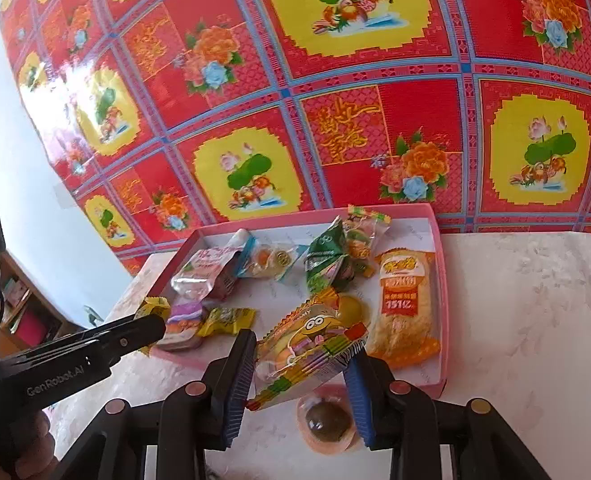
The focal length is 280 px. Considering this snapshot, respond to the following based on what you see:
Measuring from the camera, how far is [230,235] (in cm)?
32.8

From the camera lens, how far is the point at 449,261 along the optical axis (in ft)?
0.699

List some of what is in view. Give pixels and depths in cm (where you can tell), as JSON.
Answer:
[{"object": "clear burger-print gummy pack", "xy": [307, 344]}, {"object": "small round wrapped snack", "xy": [328, 424], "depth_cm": 13.3}]

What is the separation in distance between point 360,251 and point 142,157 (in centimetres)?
27.0

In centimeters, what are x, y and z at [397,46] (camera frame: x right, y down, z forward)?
(7.3, -14.4, 15.6)

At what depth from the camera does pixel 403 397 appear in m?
0.065

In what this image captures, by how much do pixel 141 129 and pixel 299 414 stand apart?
0.317 m

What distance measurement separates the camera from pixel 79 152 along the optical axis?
299mm

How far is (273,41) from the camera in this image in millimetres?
177

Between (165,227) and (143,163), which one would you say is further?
(165,227)

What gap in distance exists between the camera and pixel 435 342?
150 mm

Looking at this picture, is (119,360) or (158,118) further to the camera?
(158,118)

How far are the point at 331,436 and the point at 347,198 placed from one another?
204 millimetres

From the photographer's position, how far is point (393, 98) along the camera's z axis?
185 millimetres

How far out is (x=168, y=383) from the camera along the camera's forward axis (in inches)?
7.91

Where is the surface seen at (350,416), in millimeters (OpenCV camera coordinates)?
(33, 105, 139)

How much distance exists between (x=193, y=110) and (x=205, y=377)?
24.2 centimetres

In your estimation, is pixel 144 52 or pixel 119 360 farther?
pixel 144 52
